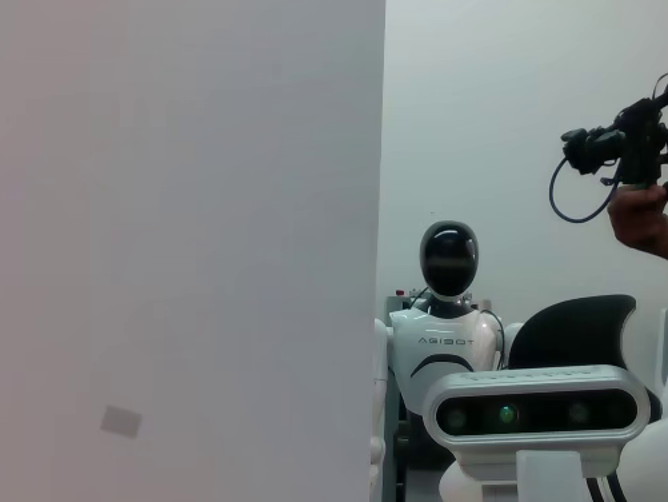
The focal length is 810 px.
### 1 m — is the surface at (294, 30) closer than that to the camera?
yes

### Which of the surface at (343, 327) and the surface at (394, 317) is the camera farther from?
the surface at (394, 317)

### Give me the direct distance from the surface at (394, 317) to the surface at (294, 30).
roughly 1.594 m

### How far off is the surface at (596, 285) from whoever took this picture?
roughly 2.877 m

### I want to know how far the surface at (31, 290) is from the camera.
roughly 0.667 m

